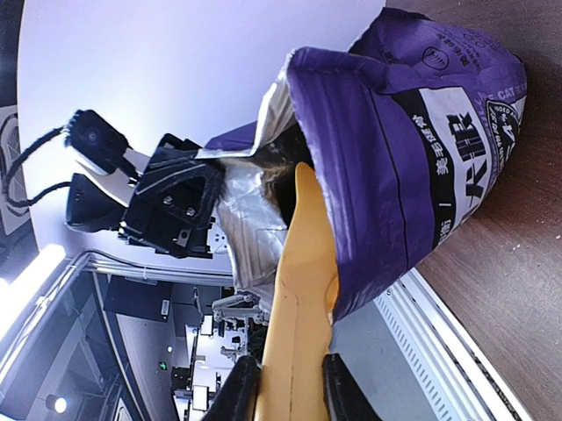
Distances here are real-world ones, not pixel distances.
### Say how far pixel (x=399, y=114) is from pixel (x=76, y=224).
~0.303 meters

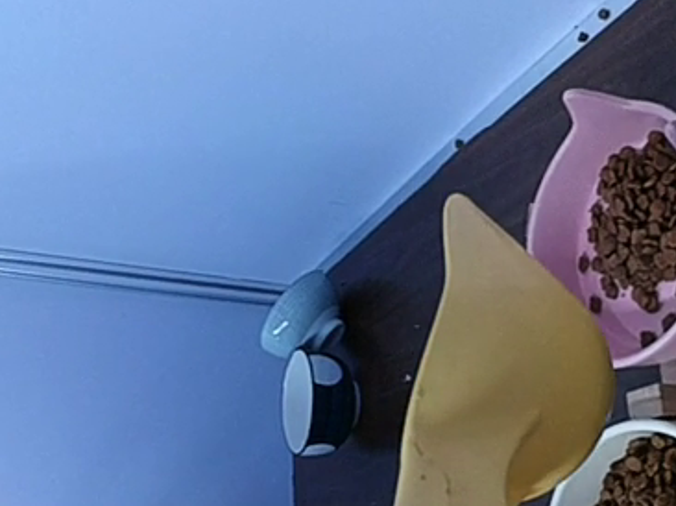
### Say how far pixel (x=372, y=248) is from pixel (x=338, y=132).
~0.160 meters

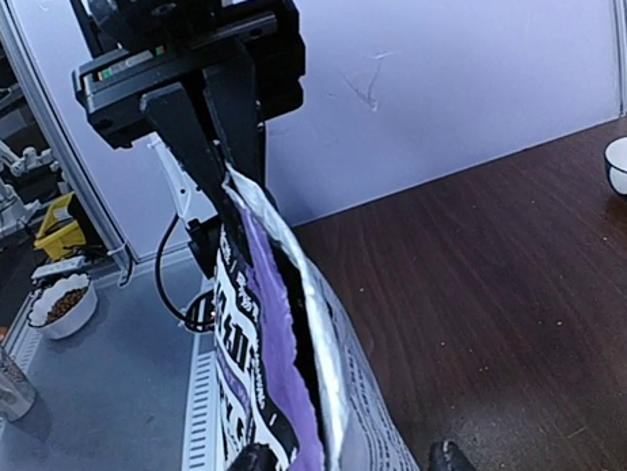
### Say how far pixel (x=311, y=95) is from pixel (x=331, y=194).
~0.172 meters

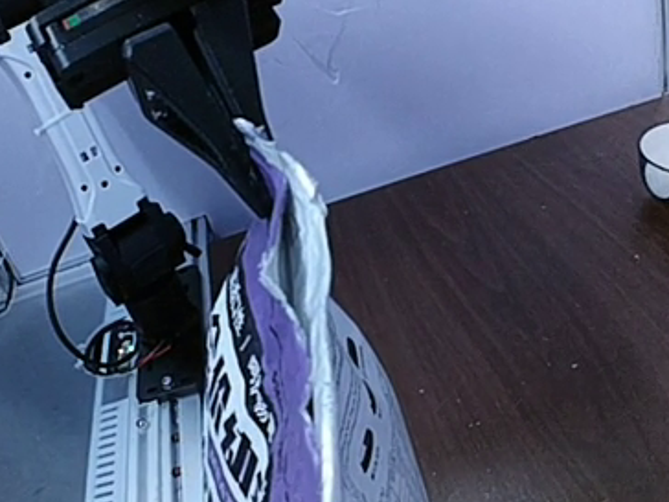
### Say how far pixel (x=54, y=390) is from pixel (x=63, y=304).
~0.156 meters

